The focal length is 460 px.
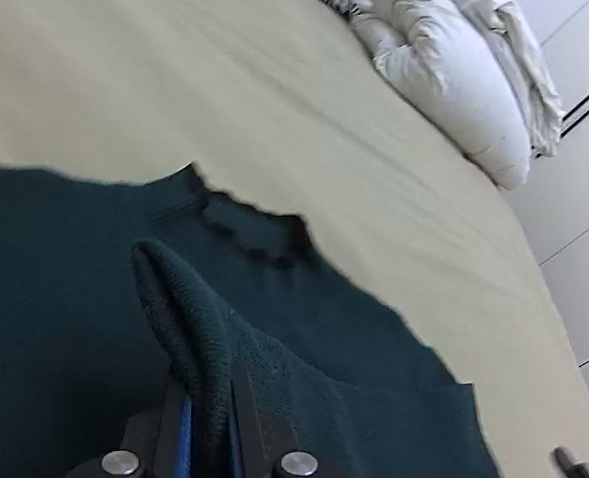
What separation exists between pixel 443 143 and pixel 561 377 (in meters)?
0.670

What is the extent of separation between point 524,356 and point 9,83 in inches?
32.66

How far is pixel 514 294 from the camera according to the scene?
34.66 inches

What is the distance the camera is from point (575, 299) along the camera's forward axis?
6.167 ft

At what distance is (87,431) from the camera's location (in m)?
0.161

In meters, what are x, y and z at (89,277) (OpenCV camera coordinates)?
(-0.098, 0.018, 0.205)

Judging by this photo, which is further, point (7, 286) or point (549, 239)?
point (549, 239)

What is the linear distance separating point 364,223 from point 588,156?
212.1 cm

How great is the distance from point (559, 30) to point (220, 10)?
100.35 inches

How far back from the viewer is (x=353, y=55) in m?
1.118

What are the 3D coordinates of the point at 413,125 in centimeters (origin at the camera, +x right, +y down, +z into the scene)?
(29.3, -26.9, 105.8)

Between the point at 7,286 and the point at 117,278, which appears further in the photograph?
the point at 117,278

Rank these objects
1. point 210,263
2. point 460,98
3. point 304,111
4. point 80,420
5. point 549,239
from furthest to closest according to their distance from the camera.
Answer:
point 549,239, point 460,98, point 304,111, point 210,263, point 80,420

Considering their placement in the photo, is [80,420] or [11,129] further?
[11,129]

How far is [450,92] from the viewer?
114.1 cm

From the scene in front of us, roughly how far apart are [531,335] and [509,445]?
39.3 centimetres

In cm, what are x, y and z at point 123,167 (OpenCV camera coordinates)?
(-11.2, -4.8, 28.7)

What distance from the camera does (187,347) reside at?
0.114m

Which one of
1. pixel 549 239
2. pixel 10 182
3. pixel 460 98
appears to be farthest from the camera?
pixel 549 239

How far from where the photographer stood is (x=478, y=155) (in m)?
1.325

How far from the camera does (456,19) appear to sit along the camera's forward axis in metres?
1.143

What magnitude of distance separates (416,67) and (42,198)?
1.121m

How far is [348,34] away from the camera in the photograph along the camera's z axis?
1306 millimetres
